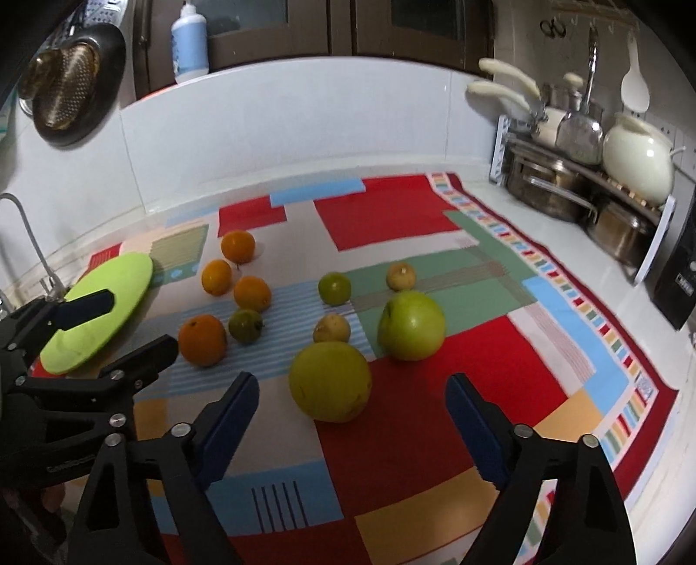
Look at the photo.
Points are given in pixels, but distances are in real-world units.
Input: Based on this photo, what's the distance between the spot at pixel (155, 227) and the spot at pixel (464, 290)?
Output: The distance of the spot at pixel (155, 227) from the spot at pixel (464, 290) is about 47.5 cm.
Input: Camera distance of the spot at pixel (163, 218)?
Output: The distance between the lens and the spot at pixel (163, 218) is 36.0 cm.
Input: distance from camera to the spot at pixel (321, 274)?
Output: By my estimate, the spot at pixel (321, 274) is 26.6 cm from the camera.
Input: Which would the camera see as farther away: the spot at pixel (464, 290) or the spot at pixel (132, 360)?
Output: For the spot at pixel (464, 290) versus the spot at pixel (132, 360), the deeper object is the spot at pixel (464, 290).
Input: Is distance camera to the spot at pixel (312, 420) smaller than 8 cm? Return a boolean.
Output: false
